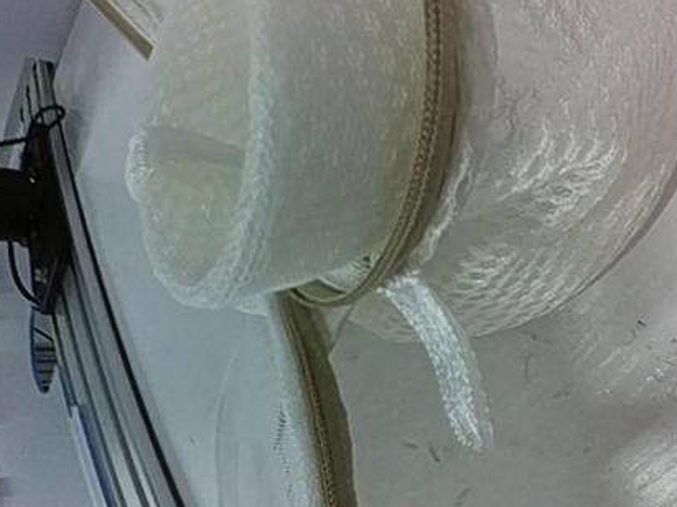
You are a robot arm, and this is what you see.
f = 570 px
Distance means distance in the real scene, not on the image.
1. Compute the norm of the vector from the spot at pixel x=63, y=125 to the spot at pixel x=419, y=499. Roughly is fine.
47 cm
2. Compute the norm of the vector from the spot at pixel x=129, y=262 to the spot at pixel x=499, y=282. Roughly is fine.
26 cm
3. Compute the norm of the vector from the spot at pixel x=191, y=456 to the spot at pixel x=544, y=399. Roughly is fine.
18 cm
4. Between the spot at pixel x=191, y=456 and the spot at pixel x=544, y=399, which is further from where the shot was taken?
the spot at pixel x=191, y=456
